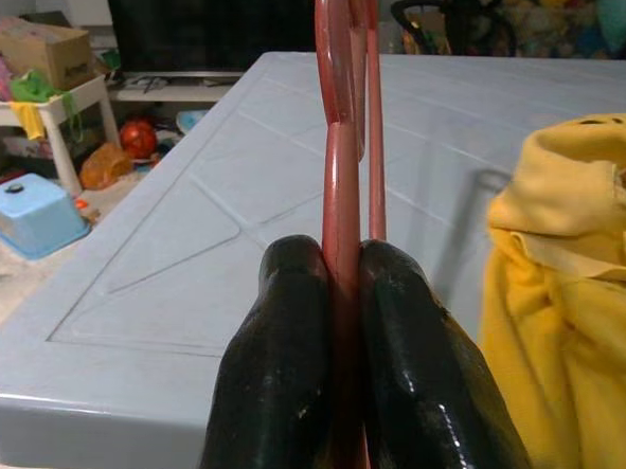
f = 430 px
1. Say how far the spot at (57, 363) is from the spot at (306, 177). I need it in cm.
The distance is about 21.5 centimetres.
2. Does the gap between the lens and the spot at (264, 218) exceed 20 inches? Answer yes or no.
No.
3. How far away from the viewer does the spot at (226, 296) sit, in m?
0.214 metres from the camera.
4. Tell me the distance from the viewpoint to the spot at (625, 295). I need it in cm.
The camera is 19.5 centimetres from the spot at (625, 295).
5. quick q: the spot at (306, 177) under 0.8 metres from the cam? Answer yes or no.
Yes.
